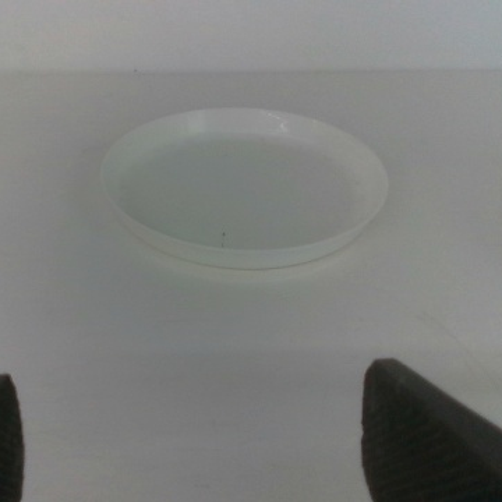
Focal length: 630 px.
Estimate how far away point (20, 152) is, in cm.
47.1
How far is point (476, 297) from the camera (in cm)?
33.3
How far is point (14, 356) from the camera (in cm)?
30.2
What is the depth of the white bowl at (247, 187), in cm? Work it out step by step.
True span ~ 17.8 cm
Edge pixels: (105, 188), (386, 188)
Span in pixels = 386 - 105 = 281 px
Distance = focal length * true span / span in pixels = 630 * 17.8 / 281 = 39.9 cm
